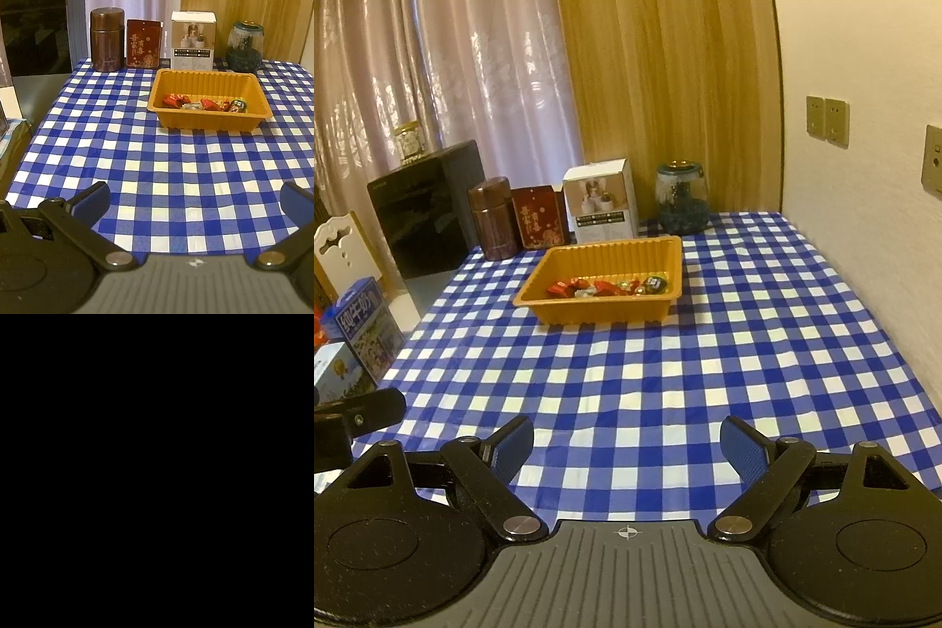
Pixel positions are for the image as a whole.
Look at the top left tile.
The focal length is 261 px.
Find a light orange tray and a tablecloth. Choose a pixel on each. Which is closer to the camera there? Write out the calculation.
Light orange tray: at (168, 119), depth: about 57.8 cm
Tablecloth: at (203, 165), depth: about 51.0 cm
Comparison: 51.0 < 57.8
Closer to the camera: tablecloth
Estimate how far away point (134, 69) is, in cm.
83.7
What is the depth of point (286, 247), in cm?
6.4
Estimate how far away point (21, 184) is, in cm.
39.8
